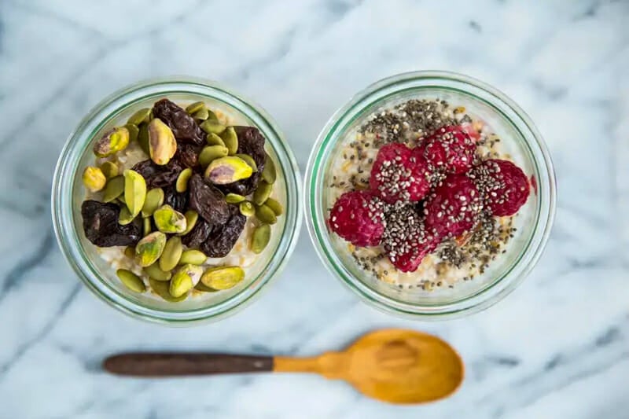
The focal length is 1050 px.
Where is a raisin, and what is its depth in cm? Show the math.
Location: (256, 153)
Edges: (244, 196), (253, 126)
Span in the image = √((253 - 244)² + (196 - 126)²) = 71 px
True span ≈ 2.6 cm
Distance = focal length · true span / span in the image = 1050 · 2.6 / 71 = 38.5 cm
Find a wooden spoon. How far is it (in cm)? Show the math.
Location: (358, 366)
Edges: (103, 363), (461, 366)
Span in the image = √((461 - 103)² + (366 - 363)²) = 358 px
True span ≈ 15.3 cm
Distance = focal length · true span / span in the image = 1050 · 15.3 / 358 = 44.9 cm
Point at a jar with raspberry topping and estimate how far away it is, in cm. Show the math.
Location: (430, 194)
Edges: (307, 175), (553, 213)
Span in the image = √((553 - 307)² + (213 - 175)²) = 249 px
True span ≈ 9.8 cm
Distance = focal length · true span / span in the image = 1050 · 9.8 / 249 = 41.3 cm
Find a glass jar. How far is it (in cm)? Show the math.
Location: (514, 145)
Edges: (434, 71), (439, 317)
Span in the image = √((439 - 434)² + (317 - 71)²) = 246 px
True span ≈ 9.7 cm
Distance = focal length · true span / span in the image = 1050 · 9.7 / 246 = 41.4 cm
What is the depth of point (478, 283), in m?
0.422
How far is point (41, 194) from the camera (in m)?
0.443
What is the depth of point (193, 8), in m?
0.445
